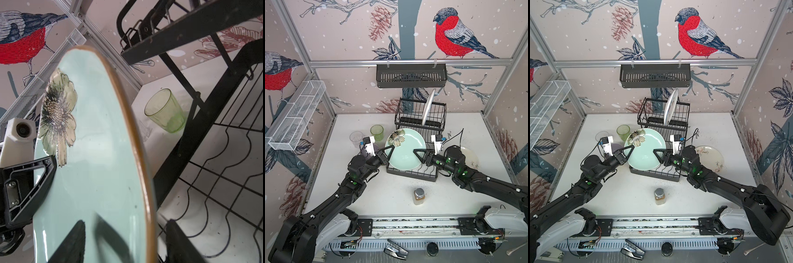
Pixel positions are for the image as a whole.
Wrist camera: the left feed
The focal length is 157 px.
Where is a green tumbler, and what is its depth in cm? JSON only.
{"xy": [165, 111], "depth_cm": 37.3}
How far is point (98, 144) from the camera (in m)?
0.098
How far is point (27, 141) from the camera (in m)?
0.237
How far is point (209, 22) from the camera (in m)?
0.094
